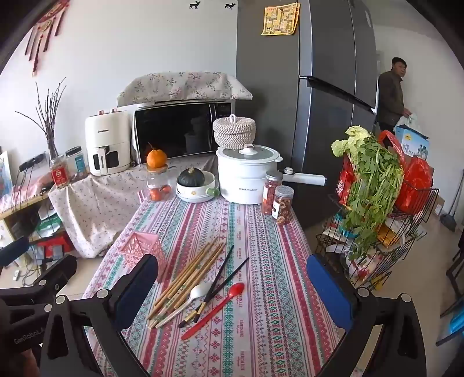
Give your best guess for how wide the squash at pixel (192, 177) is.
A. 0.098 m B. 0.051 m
A
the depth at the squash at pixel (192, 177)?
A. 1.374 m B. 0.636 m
B
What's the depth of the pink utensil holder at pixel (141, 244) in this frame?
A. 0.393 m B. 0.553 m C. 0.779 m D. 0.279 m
A
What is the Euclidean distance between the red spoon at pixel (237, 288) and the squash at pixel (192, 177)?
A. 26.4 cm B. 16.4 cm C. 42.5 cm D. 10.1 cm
C
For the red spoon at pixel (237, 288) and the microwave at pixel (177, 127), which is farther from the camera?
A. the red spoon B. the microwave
B
